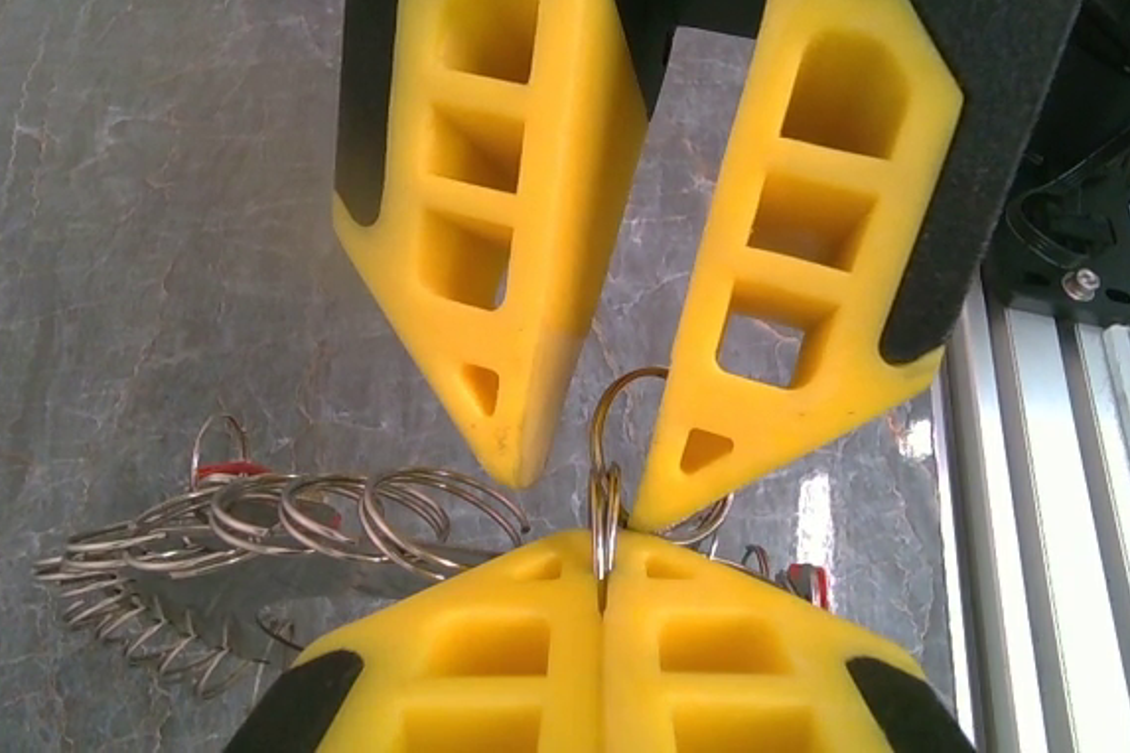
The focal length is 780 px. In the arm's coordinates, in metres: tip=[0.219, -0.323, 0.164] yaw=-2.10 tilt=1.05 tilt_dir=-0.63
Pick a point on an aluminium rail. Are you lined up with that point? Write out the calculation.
Aluminium rail: pixel (1093, 458)
Where the gripper would land, going straight down: (522, 700)
Error right in the picture ≈ 0.207 m
Error up in the picture ≈ 0.082 m
Picture right, in the arm's axes = (cos(yaw), sin(yaw)) = (cos(-2.10), sin(-2.10)) = (-0.505, -0.863)
Picture up, in the arm's axes = (-sin(yaw), cos(yaw)) = (0.863, -0.505)
Move = error right × picture right + error up × picture up = 0.207 × (-0.505, -0.863) + 0.082 × (0.863, -0.505) = (-0.034, -0.220) m
Goal = tip + move = (0.219, -0.323) + (-0.034, -0.220) = (0.185, -0.543) m
Length of the move = √((-0.034)² + (-0.220)²) = 0.223 m
Lined up (within 0.02 m)? 0.223 ≥ 0.02, so no
